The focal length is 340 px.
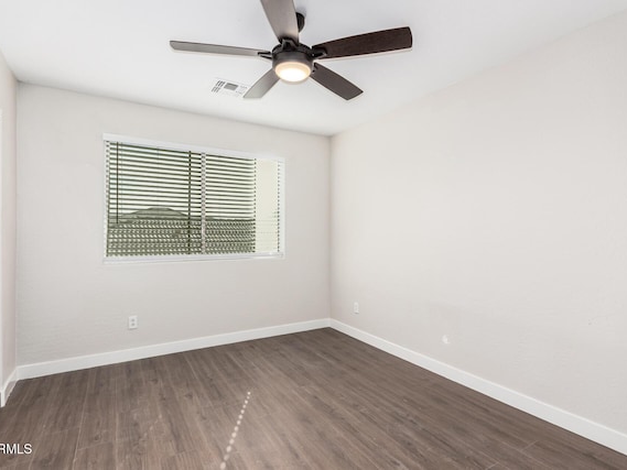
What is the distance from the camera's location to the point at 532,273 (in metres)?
2.48

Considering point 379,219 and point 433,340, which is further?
point 379,219

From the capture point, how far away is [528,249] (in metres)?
2.50

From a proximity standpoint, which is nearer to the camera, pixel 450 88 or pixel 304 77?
pixel 304 77

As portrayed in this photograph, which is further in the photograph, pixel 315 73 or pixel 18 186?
pixel 18 186

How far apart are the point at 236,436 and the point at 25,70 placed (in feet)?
10.5

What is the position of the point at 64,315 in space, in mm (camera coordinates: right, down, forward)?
(-2267, 732, 3063)

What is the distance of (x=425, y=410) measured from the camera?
2.52 m

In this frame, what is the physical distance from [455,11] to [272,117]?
7.23ft

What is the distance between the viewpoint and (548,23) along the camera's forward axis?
2149 mm

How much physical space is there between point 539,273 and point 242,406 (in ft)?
7.69

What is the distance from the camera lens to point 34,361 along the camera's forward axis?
295cm

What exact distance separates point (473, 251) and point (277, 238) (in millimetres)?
2342

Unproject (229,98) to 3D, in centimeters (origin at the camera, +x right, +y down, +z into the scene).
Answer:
(-81, -132, 329)

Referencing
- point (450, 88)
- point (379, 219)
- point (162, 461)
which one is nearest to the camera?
point (162, 461)

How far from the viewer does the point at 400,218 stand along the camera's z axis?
141 inches

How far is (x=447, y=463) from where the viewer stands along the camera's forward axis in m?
1.94

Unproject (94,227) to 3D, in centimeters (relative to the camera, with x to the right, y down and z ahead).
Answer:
(-209, -7, 321)

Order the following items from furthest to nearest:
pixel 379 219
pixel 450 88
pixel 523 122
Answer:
pixel 379 219 > pixel 450 88 > pixel 523 122

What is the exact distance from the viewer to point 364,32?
2.25m

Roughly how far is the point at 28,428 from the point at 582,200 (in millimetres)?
3874

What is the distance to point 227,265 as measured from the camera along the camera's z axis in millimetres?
3923

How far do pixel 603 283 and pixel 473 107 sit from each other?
5.25ft
